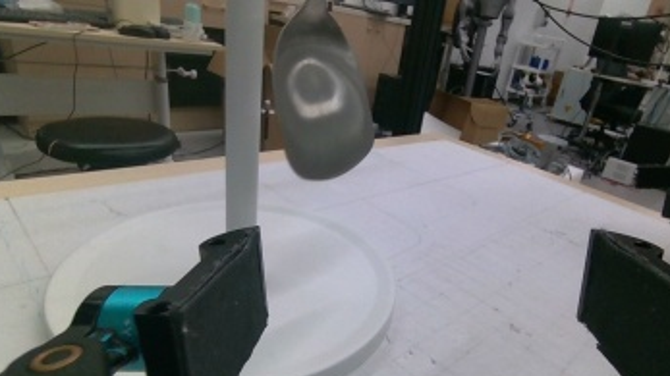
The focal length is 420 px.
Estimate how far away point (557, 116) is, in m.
4.693
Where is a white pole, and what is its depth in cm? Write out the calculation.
Position in the image: (244, 78)
Opposite edges: (226, 114), (259, 115)
Size in the image = sqrt((259 - 226)^2 + (115 - 114)^2) = 33 px
Real size ≈ 1.7 cm
Distance from the camera = focal length * real size / size in the image = 420 * 1.7 / 33 = 21.6 cm
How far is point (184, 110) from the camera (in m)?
2.548
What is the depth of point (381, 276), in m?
0.301
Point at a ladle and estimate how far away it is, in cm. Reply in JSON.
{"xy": [315, 81], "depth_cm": 21.6}
